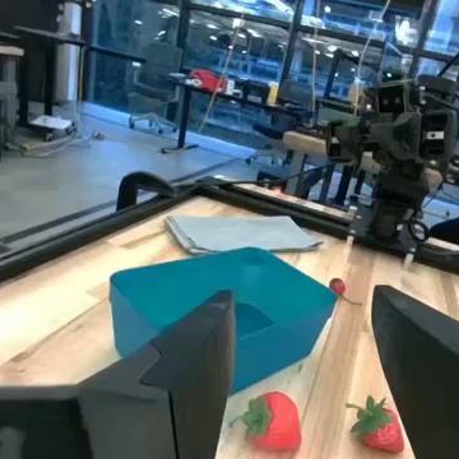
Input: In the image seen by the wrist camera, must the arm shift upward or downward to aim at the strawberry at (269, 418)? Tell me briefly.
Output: Down.
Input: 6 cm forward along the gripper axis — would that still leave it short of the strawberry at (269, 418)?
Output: yes
